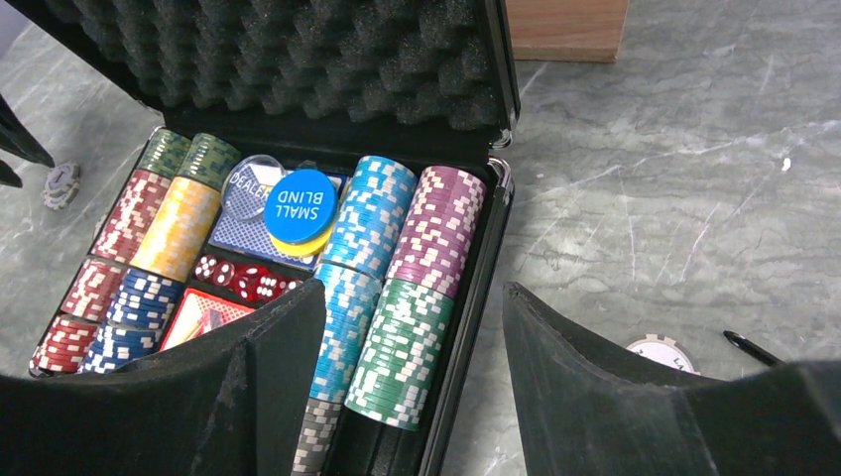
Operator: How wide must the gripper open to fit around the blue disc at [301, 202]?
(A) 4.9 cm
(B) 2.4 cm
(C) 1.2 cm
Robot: (A)
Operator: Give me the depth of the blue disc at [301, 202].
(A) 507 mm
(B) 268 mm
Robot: (B)
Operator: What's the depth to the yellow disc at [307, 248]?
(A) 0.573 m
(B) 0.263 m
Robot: (B)
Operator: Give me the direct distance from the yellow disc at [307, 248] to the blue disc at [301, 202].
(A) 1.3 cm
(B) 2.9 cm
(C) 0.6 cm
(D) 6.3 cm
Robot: (B)
